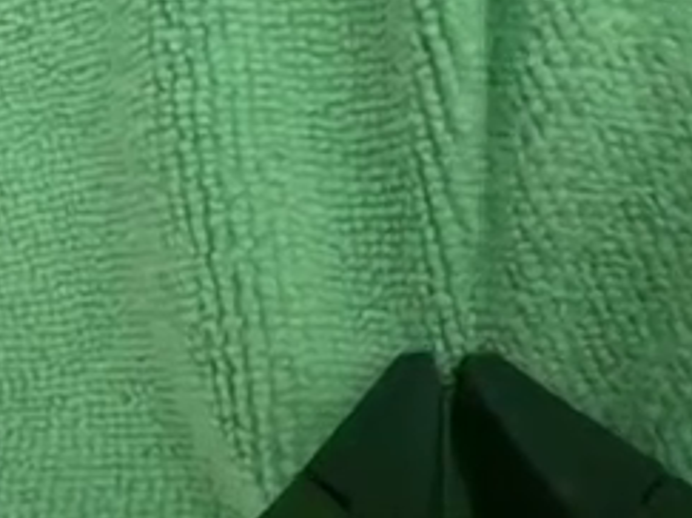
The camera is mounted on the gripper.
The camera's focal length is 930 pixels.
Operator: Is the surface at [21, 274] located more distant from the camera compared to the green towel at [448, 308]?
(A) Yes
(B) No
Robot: (A) Yes
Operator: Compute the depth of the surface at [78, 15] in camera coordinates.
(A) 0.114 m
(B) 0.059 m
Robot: (A) 0.114 m
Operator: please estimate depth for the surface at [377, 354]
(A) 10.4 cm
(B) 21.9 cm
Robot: (A) 10.4 cm
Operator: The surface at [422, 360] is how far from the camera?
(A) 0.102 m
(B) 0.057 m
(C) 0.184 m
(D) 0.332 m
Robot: (A) 0.102 m
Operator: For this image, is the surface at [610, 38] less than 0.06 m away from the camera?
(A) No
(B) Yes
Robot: (A) No
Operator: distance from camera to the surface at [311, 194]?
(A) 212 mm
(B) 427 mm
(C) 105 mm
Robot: (C) 105 mm
